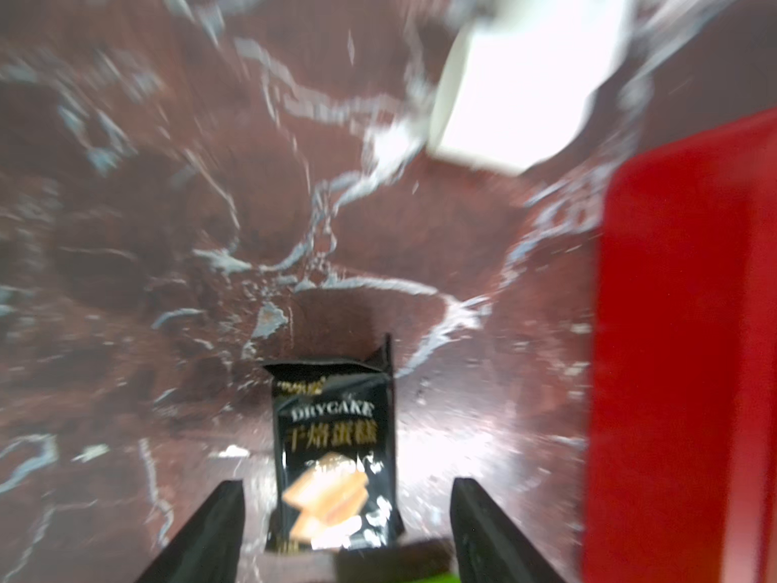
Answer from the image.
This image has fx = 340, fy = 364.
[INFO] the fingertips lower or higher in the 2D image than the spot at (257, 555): Higher
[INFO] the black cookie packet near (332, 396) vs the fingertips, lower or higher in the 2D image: Higher
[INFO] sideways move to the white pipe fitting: 5 centimetres to the right
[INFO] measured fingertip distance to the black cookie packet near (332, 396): 3 centimetres
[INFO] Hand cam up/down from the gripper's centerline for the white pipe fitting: Up
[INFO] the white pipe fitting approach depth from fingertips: 5 centimetres
